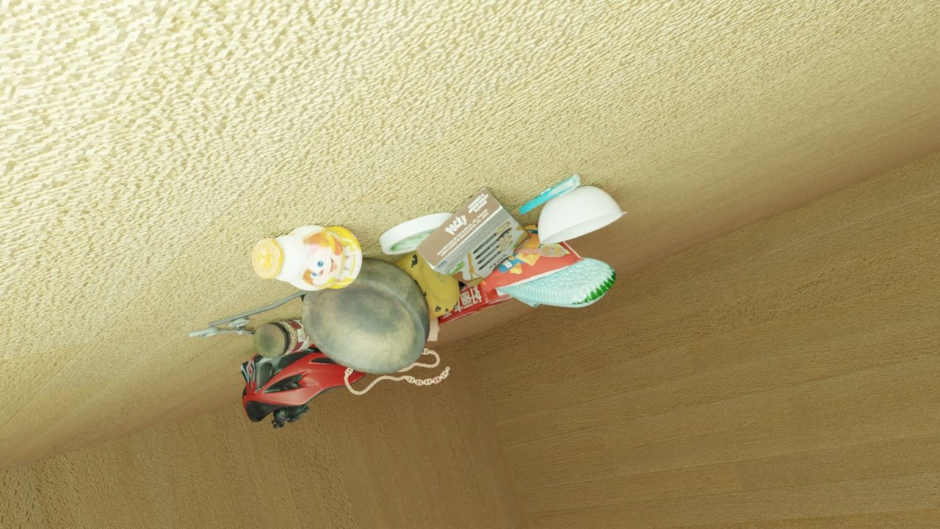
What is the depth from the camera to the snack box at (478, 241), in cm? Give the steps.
Opposite edges: (434, 271), (504, 207)
Actual size parallel to the image plane ≈ 11.3 cm
Apparent size = √((504 − 434)² + (271 − 207)²) = 95 px
Focal length ≈ 670 px
Distance = focal length × actual size / apparent size = 670 × 11.3 / 95 = 79.7 cm
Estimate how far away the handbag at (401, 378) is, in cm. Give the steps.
Opposite edges: (344, 384), (439, 329)
Actual size parallel to the image plane ≈ 19.9 cm
Apparent size = √((439 − 344)² + (384 − 329)²) = 110 px
Distance = focal length × actual size / apparent size = 670 × 19.9 / 110 = 121.2 cm
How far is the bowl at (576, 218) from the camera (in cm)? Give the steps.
Opposite edges: (538, 234), (615, 200)
Actual size parallel to the image plane ≈ 11.3 cm
Apparent size = √((615 − 538)² + (234 − 200)²) = 84 px
Distance = focal length × actual size / apparent size = 670 × 11.3 / 84 = 90.1 cm
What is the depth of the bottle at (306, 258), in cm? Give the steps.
Opposite edges: (251, 258), (362, 258)
Actual size parallel to the image plane ≈ 10.5 cm
Apparent size = 362 − 251 = 111 px
Distance = focal length × actual size / apparent size = 670 × 10.5 / 111 = 63.4 cm
